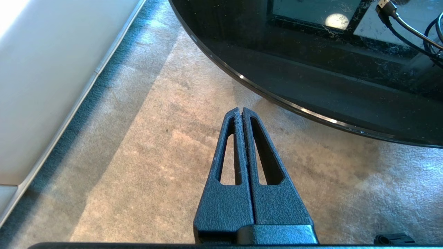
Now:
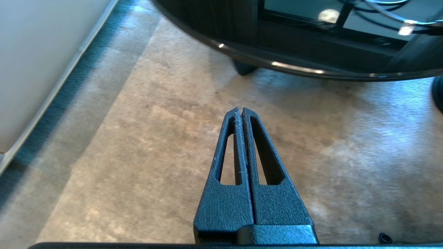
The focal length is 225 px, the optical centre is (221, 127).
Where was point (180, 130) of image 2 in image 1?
[203, 158]
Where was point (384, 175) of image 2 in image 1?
[426, 213]
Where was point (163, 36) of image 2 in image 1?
[182, 53]
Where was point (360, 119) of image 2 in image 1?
[397, 150]
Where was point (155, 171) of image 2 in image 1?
[177, 203]
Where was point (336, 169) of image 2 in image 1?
[373, 206]
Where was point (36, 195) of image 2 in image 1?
[50, 226]
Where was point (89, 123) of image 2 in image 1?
[105, 148]
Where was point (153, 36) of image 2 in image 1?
[171, 54]
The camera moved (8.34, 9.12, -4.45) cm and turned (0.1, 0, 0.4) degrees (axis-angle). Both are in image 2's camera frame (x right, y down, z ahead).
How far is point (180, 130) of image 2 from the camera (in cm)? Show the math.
Match in image 1: (203, 158)
Lens distortion: small
Without the rotation = (203, 158) rotated by (-0.1, 0, -0.4) degrees = (203, 159)
Shift in y = 159 - 130 = 29 px
Pixels from centre = 159 - 127 = 32 px
Depth = (focal length * move down - pixels from centre * move ahead) / shift = (225 * 9.12 - 32 * (-4.45)) / 29 = (2052 - (-142.4)) / 29 = 2194.4 / 29 = 75.7 cm
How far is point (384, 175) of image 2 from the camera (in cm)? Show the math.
Match in image 1: (426, 213)
Lens distortion: small
Without the rotation = (426, 213) rotated by (-0.1, 0, -0.4) degrees = (427, 212)
Shift in x = 427 - 384 = 43 px
Pixels from centre = 427 - 221 = 206 px
Depth = (focal length * move right - pixels from centre * move ahead) / shift = (225 * 8.34 - 206 * (-4.45)) / 43 = (1876.5 - (-916.7)) / 43 = 2793.2 / 43 = 65.0 cm
